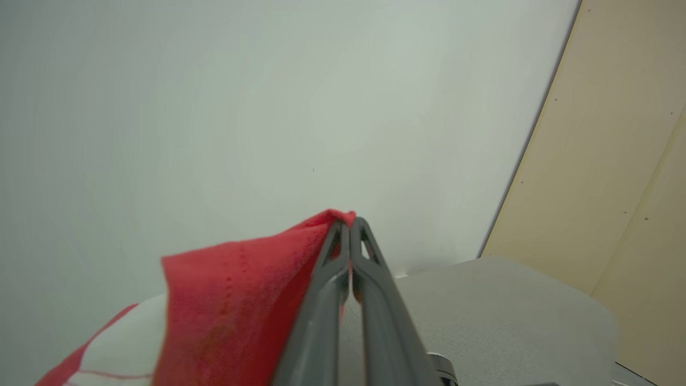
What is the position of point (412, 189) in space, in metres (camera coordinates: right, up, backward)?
(0.267, 0.057, -1.014)

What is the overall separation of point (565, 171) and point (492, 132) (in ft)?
1.131

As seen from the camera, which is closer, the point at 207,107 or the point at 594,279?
the point at 207,107

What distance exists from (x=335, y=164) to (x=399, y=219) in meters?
0.399

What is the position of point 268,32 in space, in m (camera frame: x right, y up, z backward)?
(-0.159, 0.365, -0.547)

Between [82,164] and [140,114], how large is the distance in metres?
0.131

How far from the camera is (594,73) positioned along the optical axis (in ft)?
3.388

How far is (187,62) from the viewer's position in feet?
1.582

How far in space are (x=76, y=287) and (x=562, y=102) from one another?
1.748 metres

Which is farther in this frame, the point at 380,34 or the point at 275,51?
the point at 380,34

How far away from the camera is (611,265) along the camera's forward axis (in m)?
1.009

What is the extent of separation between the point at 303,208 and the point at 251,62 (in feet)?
1.251

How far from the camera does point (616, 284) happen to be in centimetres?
99.5

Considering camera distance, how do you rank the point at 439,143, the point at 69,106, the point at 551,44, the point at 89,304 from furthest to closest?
1. the point at 551,44
2. the point at 439,143
3. the point at 89,304
4. the point at 69,106

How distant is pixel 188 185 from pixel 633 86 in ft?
4.951

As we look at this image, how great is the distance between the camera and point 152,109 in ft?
1.554

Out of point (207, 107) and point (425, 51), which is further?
point (425, 51)

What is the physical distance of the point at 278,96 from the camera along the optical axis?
60.5cm

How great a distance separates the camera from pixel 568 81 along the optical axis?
1110 mm

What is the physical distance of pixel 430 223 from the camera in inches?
46.26

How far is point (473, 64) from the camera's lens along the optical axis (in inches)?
38.63

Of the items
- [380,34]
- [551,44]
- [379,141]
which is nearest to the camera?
[380,34]

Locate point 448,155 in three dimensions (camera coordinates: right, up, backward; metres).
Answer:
(0.438, 0.202, -1.084)
